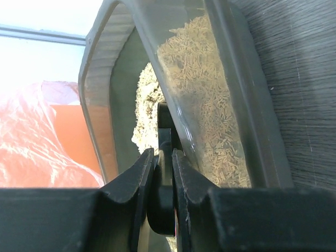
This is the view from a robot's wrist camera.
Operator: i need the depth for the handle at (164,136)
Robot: 0.194 m
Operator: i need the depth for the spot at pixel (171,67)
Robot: 0.132 m
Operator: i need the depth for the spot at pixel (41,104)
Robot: 0.317 m
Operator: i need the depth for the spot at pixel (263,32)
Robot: 0.184 m
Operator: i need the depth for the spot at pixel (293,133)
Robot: 0.169 m
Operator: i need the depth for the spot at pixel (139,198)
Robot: 0.072 m
